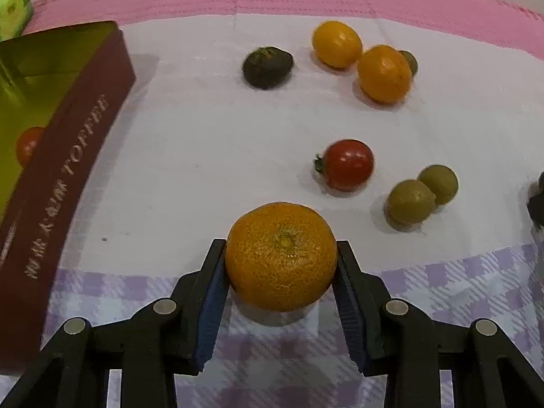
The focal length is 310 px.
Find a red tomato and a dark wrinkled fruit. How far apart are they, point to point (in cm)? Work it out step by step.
Red tomato: pixel (346, 164), depth ≈ 15.5 cm
Dark wrinkled fruit: pixel (267, 66), depth ≈ 20.2 cm
Offset in the image plane ≈ 7.9 cm
Depth offset = 20.2 - 15.5 = 4.7 cm
Distance = sqrt(offset in the image plane^2 + depth offset^2) = sqrt(7.9^2 + 4.7^2) = 9.2 cm
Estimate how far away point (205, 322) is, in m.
0.078
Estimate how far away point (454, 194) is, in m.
0.151
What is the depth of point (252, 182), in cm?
17.0
